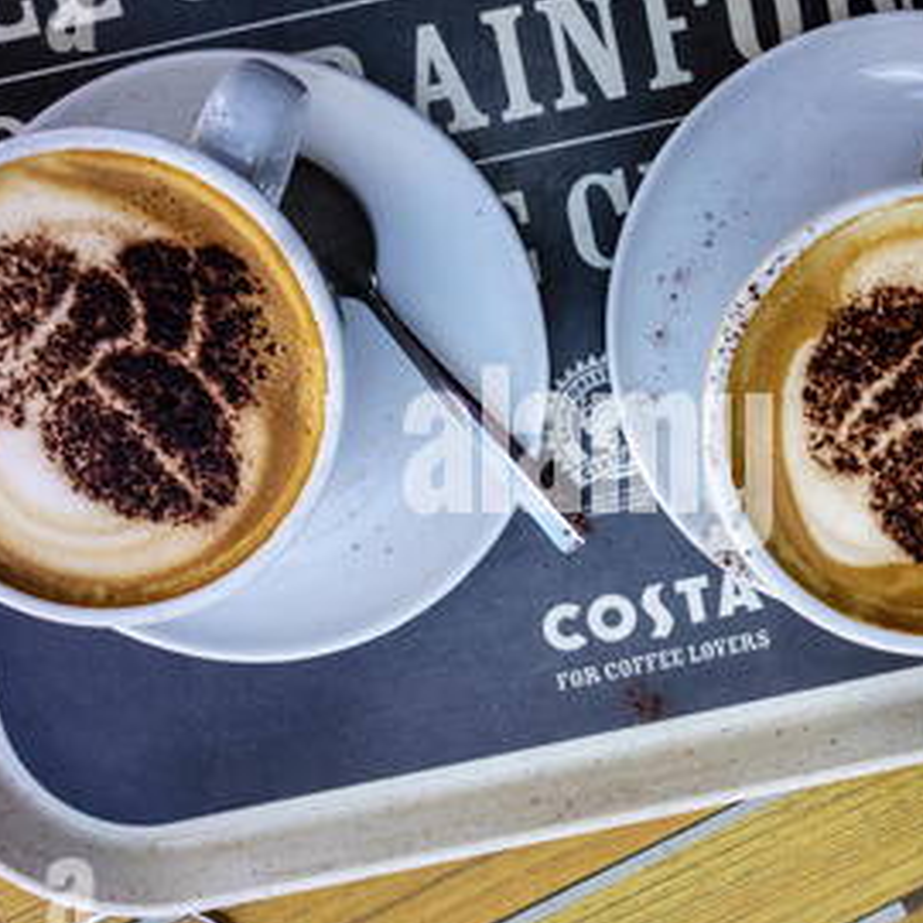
* **depth at the white saucer seen at (429, 292):** 354mm
* **the cappuccino with foam seen at (97, 377) camera distance:** 328mm
* **camera range to the white coffee cup seen at (223, 179):** 311mm
* **the spoon handle seen at (490, 429) range from camera:** 354mm
